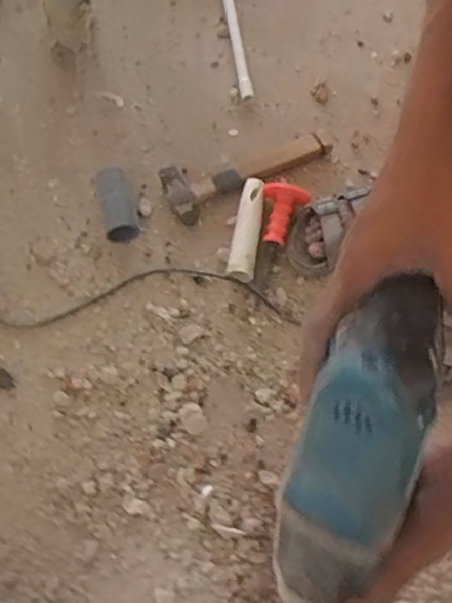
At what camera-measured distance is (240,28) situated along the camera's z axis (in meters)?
1.128

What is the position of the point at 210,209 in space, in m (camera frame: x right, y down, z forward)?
(-0.026, -0.155, 1.011)

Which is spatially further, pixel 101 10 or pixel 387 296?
pixel 101 10

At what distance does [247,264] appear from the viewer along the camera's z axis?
3.116ft

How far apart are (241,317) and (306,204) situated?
8.52 inches

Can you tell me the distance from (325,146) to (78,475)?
2.182ft

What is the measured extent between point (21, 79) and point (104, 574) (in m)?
0.850

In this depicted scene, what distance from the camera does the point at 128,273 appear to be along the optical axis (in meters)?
0.976

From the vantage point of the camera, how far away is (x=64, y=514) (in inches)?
33.84

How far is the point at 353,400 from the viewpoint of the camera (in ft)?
0.998

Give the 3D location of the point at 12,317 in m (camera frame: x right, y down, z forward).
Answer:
(-0.332, 0.024, 0.953)

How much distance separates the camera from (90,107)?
1.086 meters

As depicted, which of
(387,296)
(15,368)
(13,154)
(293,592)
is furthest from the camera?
(13,154)

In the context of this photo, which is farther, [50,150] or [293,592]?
[50,150]

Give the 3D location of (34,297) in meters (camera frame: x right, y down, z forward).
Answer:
(-0.302, -0.007, 0.961)

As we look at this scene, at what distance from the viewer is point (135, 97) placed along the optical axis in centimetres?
109.1

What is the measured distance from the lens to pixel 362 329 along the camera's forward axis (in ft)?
1.048

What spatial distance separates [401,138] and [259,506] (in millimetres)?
668

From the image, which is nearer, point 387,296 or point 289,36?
point 387,296

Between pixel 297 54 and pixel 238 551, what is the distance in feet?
2.824

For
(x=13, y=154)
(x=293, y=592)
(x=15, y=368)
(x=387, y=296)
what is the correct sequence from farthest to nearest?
(x=13, y=154) → (x=15, y=368) → (x=293, y=592) → (x=387, y=296)

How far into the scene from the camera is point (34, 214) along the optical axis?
39.48 inches

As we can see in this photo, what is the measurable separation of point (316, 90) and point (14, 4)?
2.054ft
